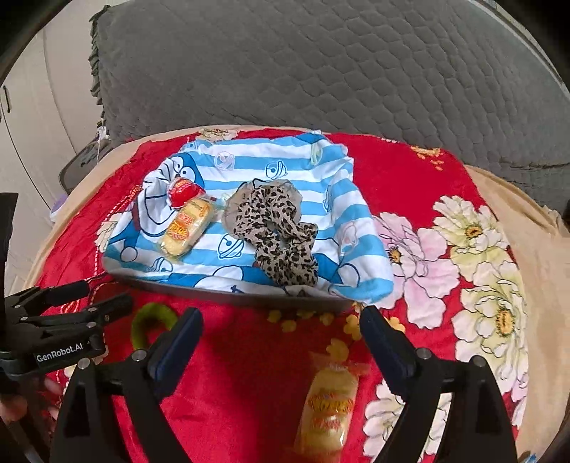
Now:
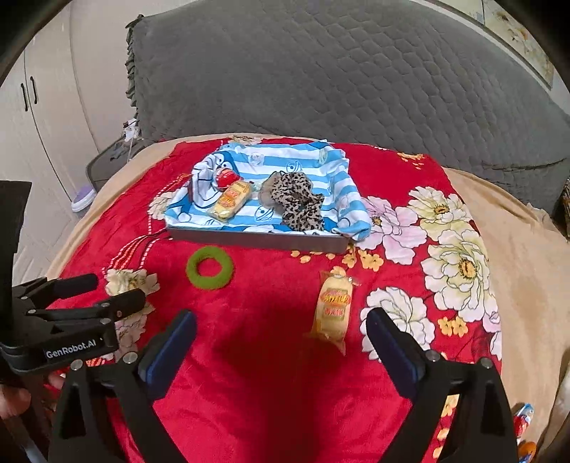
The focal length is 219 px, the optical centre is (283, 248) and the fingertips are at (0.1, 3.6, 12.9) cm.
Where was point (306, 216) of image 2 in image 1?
[288, 261]
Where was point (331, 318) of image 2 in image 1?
[322, 433]
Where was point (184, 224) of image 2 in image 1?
[124, 270]
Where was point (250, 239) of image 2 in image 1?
[207, 299]
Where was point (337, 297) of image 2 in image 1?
[334, 403]
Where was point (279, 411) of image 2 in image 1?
out of view
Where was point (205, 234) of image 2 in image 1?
[149, 285]
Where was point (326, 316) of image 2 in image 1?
[315, 429]
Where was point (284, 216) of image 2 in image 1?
[257, 256]
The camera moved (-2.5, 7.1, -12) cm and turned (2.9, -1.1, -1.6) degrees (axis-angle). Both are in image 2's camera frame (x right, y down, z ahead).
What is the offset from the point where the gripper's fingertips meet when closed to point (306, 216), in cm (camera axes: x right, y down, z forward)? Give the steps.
Match in image 1: (288, 261)
Lens distortion: small
With the camera's turn undone = (288, 261) rotated by (-2.9, 1.1, 1.6) degrees = (292, 272)
Disparity in y = 272 - 216 = 56 px
Pixels from centre = 272 - 248 = 24 px
Depth = (focal length · move down - pixels from centre · move ahead) / disparity = (219 · 7.1 - 24 · (-12)) / 56 = (1554.9 - (-288)) / 56 = 1842.9 / 56 = 32.9 cm
Right of the camera = (x - centre x) · depth / focal length = (306 - 283) · 32.9 / 219 = 3.5 cm
Down from the camera = (y - centre y) · depth / focal length = (216 - 248) · 32.9 / 219 = -4.8 cm
Offset = (right, down, depth) - fingertips = (3.5, -4.8, 32.9) - (0.1, 3.6, 12.9) = (3.4, -8.4, 20.0) cm
Would the fingertips close on that exact spot? no
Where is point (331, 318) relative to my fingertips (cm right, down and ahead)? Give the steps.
Match in image 1: (322, 433)
Lens distortion: too large to triangulate
Estimated depth ≈ 23.5 cm
Right of the camera ≈ 5.4 cm
Down from the camera ≈ 7.9 cm
Offset = (right, down, depth) - fingertips = (5.4, 7.9, 23.5) - (0.1, 3.6, 12.9) = (5.3, 4.3, 10.6) cm
Would the fingertips close on that exact spot? no
